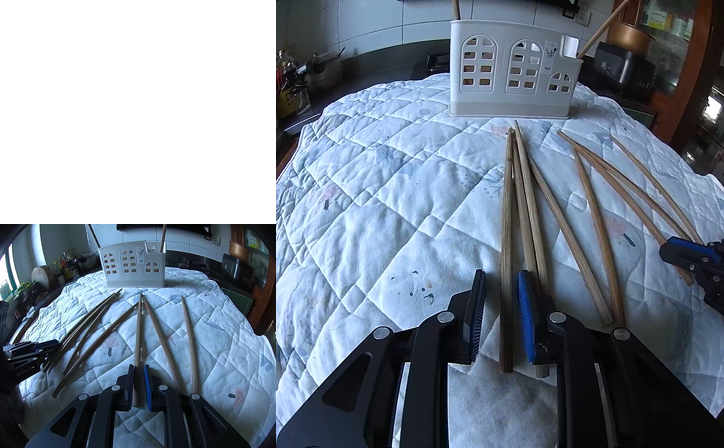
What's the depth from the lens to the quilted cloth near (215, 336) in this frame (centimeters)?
Roughly 15.0 cm.
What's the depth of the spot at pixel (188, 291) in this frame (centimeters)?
Roughly 25.9 cm.
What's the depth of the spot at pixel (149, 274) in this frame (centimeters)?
Roughly 25.2 cm.
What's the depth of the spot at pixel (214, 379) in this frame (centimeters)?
Roughly 10.6 cm.
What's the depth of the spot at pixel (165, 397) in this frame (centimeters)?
Roughly 6.8 cm.
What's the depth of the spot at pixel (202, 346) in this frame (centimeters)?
Roughly 14.1 cm.
